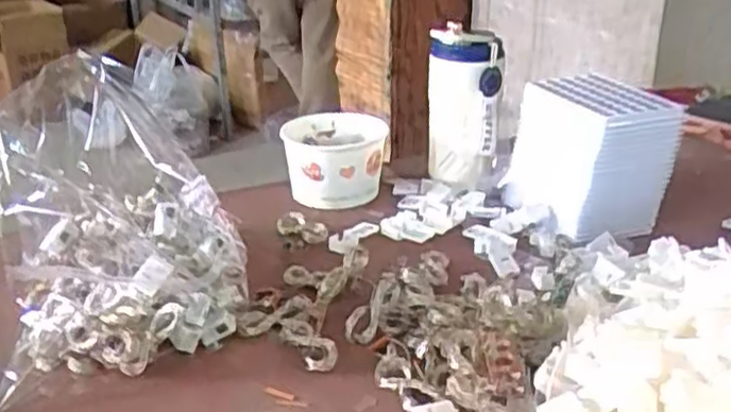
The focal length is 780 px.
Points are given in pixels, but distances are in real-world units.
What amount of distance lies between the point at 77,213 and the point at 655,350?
1.540ft

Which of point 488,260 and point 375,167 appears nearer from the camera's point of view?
point 488,260

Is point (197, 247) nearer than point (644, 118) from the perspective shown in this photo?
Yes

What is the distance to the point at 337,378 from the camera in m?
0.54

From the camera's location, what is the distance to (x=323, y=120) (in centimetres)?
86.1

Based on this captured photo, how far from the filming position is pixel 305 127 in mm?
855

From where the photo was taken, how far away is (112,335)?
54.5 centimetres

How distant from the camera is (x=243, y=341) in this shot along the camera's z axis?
583mm

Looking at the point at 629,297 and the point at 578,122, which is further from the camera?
the point at 578,122

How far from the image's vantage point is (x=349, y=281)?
0.64m

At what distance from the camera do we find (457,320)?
576 mm

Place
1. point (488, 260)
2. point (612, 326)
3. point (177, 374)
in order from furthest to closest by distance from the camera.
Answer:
point (488, 260) → point (177, 374) → point (612, 326)

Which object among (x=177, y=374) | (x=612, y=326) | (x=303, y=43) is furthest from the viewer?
(x=303, y=43)

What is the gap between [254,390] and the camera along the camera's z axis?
0.53 metres

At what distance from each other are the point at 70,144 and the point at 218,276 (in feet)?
0.68

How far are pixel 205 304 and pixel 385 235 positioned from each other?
24.7 cm

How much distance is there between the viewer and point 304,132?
85.7 cm

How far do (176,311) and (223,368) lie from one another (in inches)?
2.09

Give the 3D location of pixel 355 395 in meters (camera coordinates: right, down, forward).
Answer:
(-0.007, 0.129, 0.527)

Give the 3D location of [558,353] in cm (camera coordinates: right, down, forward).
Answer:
(12.6, 9.6, 51.0)

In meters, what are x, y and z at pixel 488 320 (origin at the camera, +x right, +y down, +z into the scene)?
(0.088, 0.082, 0.558)

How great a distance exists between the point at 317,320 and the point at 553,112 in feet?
1.01

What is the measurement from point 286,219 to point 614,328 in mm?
360
